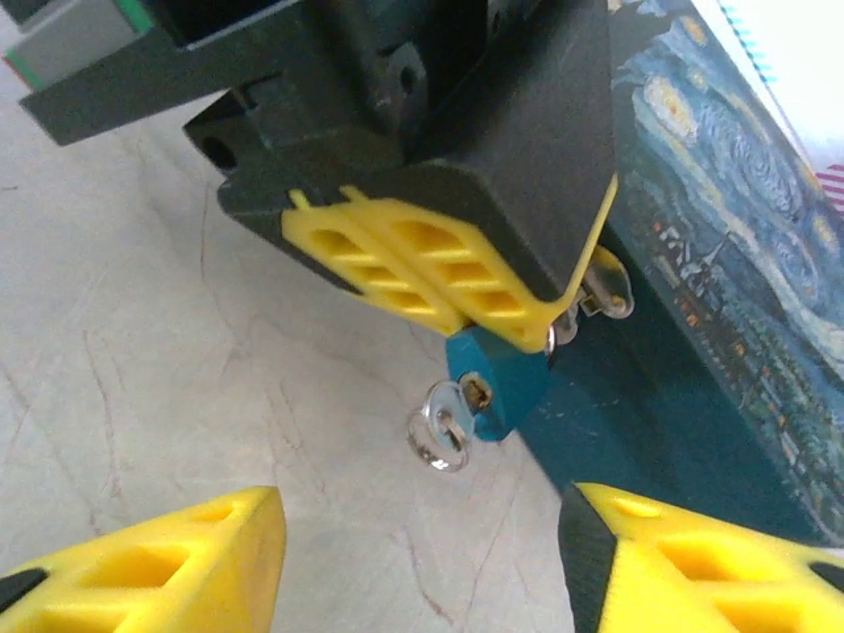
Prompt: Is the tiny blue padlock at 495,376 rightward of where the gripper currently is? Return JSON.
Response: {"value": true}

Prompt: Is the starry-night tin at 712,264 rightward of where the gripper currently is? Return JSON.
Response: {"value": true}

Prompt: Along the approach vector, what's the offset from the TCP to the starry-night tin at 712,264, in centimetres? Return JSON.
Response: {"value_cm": 5.9}

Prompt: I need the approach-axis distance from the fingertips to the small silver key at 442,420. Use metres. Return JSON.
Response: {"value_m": 0.014}

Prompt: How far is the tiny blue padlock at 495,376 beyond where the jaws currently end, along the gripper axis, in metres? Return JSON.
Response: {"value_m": 0.022}

